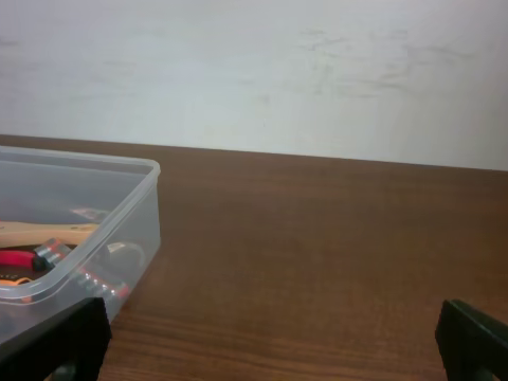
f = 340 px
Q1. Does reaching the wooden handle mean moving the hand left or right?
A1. Left.

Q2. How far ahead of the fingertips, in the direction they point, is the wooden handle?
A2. About 238 mm.

